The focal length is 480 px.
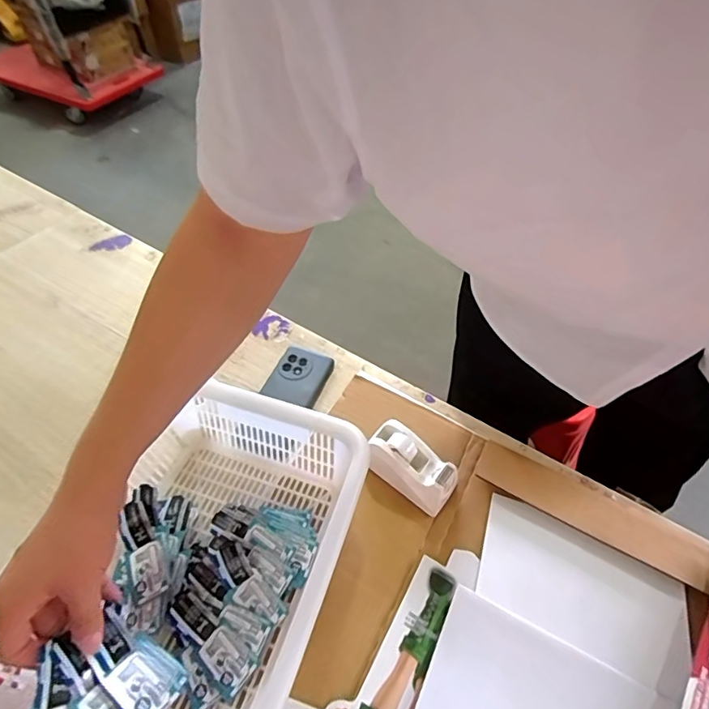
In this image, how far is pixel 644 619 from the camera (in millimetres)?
513

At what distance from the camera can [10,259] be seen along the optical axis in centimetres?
85.6

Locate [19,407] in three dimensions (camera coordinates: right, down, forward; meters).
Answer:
(-0.453, 0.067, 0.688)

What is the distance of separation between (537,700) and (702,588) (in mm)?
217

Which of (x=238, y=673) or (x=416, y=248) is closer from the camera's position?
(x=238, y=673)

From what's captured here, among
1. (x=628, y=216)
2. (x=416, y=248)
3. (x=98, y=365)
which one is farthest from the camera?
(x=416, y=248)

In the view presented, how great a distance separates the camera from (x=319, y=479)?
600 mm

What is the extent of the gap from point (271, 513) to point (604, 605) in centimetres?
37.7

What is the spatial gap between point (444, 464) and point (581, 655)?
0.224m

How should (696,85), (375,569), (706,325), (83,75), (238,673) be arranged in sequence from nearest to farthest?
(696,85)
(706,325)
(238,673)
(375,569)
(83,75)

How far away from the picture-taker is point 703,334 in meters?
0.362

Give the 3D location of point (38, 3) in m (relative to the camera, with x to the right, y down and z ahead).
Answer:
(-1.332, -1.488, 1.951)

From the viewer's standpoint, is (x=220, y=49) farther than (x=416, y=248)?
No

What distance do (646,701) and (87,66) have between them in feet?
9.772

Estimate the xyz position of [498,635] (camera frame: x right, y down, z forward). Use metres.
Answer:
(0.150, 0.285, 0.512)

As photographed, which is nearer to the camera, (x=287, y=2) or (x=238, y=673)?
(x=287, y=2)

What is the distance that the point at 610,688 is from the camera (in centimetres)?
48.0

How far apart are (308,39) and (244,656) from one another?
1.718 feet

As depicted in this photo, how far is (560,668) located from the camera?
0.494 metres

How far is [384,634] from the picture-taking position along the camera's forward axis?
1.692 ft

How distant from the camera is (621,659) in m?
0.494

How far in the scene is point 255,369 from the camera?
714mm

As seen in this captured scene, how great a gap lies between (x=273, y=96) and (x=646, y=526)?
61.1cm
